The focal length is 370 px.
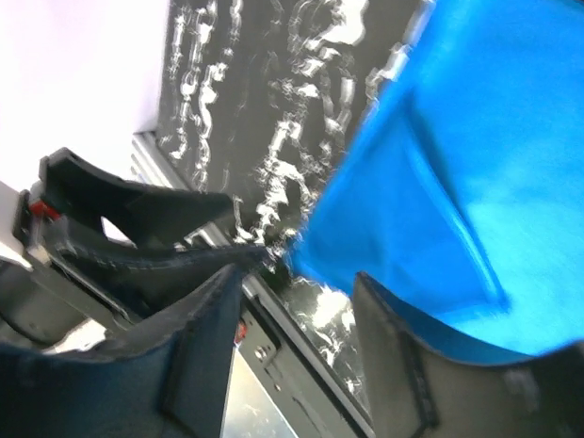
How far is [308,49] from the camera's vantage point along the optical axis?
0.292 metres

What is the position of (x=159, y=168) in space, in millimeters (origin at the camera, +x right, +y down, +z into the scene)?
(-201, -77, 562)

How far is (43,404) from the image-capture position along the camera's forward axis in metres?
0.041

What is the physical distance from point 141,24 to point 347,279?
0.414 m

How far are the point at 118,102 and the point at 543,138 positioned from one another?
0.537 m

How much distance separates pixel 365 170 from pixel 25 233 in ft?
0.722

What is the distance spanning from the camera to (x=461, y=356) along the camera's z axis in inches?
2.42

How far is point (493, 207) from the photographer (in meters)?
0.223

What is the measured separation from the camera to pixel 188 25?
1.311 feet

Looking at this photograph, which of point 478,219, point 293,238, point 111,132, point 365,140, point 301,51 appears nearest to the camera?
point 478,219

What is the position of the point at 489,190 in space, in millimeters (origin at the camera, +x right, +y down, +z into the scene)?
(120, -17, 222)

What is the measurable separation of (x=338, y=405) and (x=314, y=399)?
0.128 feet

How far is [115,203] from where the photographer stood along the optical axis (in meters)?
0.252

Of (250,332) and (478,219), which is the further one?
(250,332)

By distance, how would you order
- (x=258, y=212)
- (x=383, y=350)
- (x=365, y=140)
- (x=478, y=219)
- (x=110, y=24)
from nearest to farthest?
(x=383, y=350), (x=478, y=219), (x=365, y=140), (x=258, y=212), (x=110, y=24)

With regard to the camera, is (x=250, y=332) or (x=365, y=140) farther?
(x=250, y=332)

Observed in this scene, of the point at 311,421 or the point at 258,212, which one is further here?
the point at 311,421

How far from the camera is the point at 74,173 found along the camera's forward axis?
233 millimetres

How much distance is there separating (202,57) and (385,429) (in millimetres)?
402

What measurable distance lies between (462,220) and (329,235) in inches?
4.85

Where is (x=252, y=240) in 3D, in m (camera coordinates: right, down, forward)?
(-0.046, 0.025, 0.434)

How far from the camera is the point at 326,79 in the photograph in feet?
0.947

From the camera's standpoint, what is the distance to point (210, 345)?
0.100 metres
